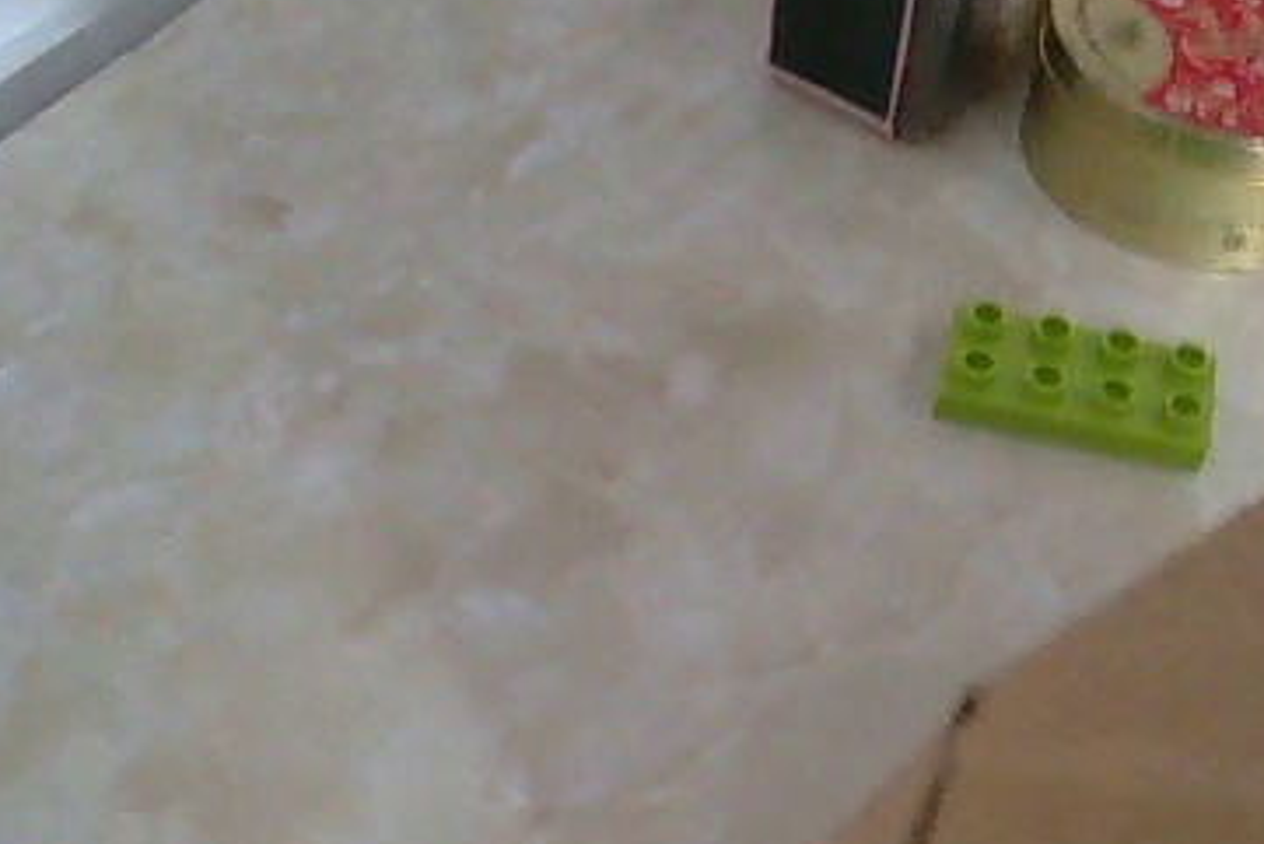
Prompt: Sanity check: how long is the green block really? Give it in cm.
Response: ~6 centimeters

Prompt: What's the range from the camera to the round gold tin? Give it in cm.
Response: ~34 centimeters

